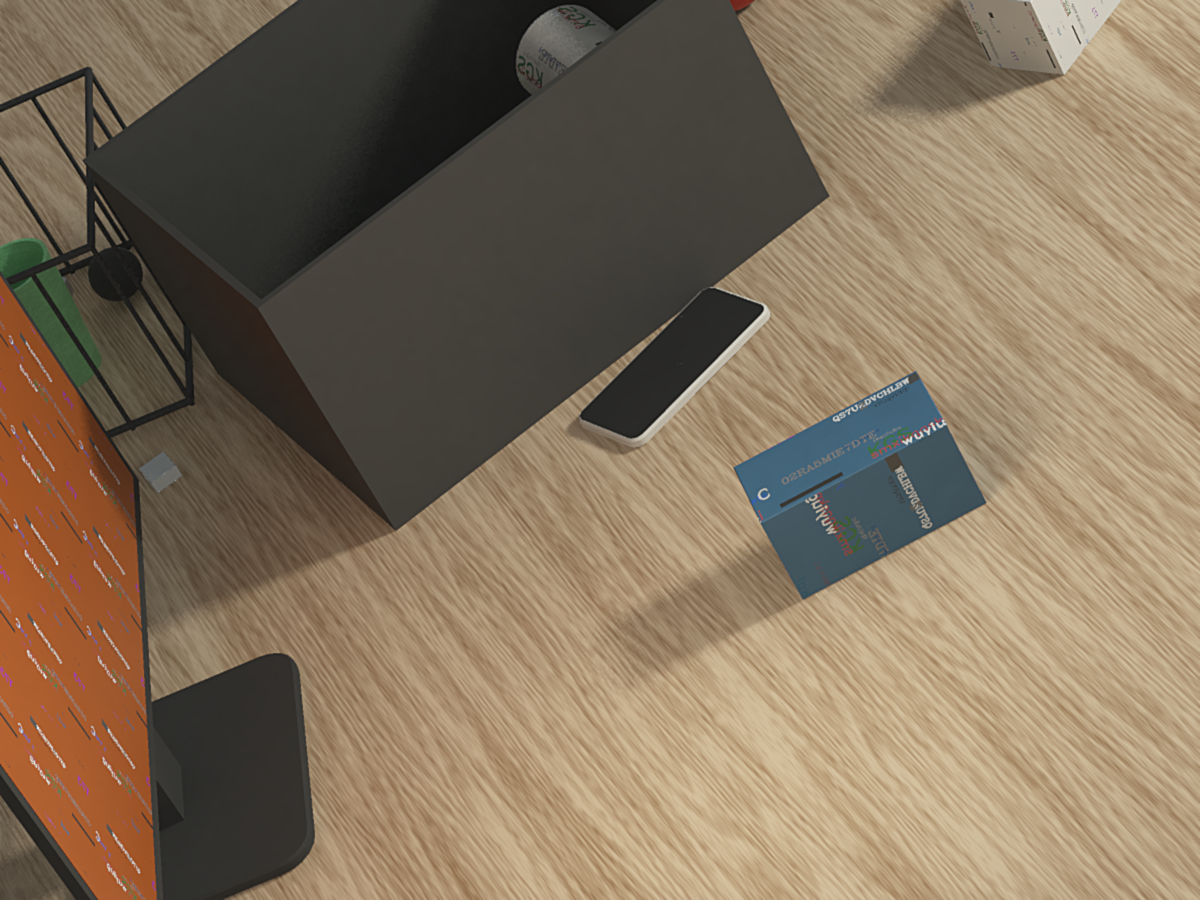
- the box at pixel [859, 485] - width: 0.14 metres
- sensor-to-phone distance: 3.40 metres
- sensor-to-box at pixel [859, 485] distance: 3.13 metres
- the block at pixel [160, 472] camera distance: 3.56 metres
